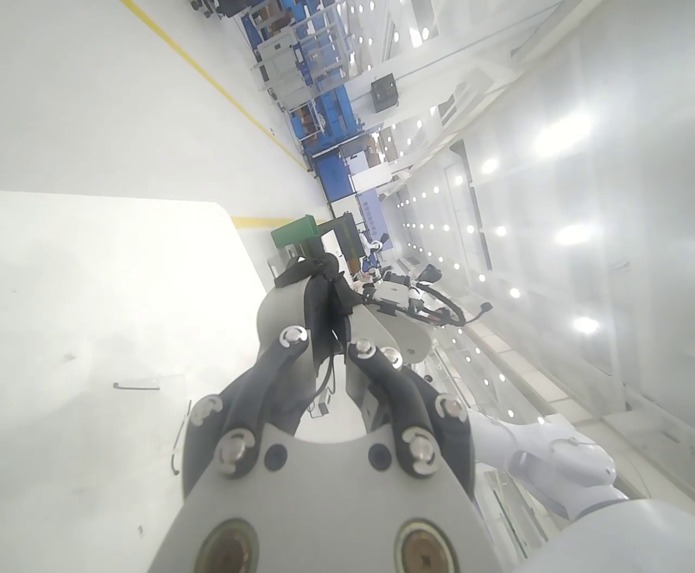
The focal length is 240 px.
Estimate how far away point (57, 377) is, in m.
0.248
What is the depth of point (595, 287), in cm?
382.1
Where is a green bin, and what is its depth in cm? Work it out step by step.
Position in the image: (300, 229)
Edge pixels: (273, 238), (316, 224)
Size in the image = √((316 - 273)² + (238 - 224)²) = 45 px
Real size ≈ 49.9 cm
Depth = focal length · real size / size in the image = 240 · 49.9 / 45 = 266.1 cm
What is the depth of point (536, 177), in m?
4.236
